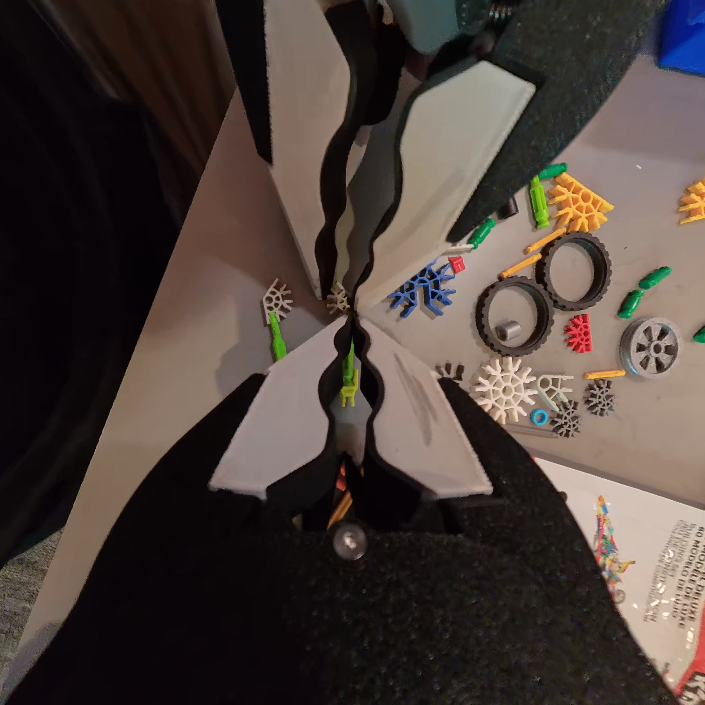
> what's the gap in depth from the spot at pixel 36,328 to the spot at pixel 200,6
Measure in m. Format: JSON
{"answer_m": 0.083}
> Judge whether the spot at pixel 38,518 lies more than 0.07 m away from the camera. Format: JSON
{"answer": true}
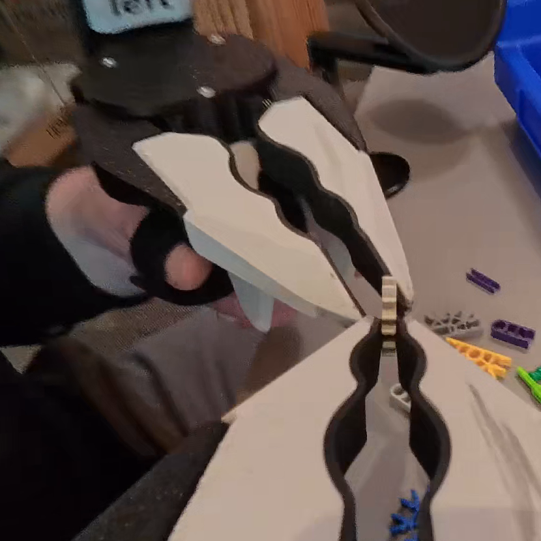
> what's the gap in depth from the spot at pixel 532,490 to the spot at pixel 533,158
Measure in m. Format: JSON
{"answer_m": 0.305}
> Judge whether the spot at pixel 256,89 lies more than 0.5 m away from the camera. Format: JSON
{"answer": false}
